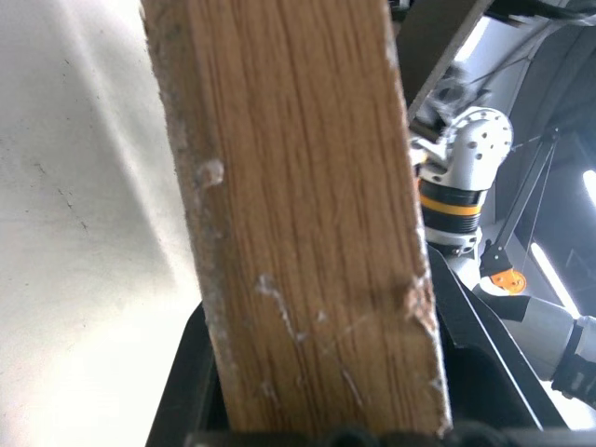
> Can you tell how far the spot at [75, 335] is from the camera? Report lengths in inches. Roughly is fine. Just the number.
5
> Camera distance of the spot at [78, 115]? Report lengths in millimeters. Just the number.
180
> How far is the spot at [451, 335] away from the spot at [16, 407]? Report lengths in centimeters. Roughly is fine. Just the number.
12
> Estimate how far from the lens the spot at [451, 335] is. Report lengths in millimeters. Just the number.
64
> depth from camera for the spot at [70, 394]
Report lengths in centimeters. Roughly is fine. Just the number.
12
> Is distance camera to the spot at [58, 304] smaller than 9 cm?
nope
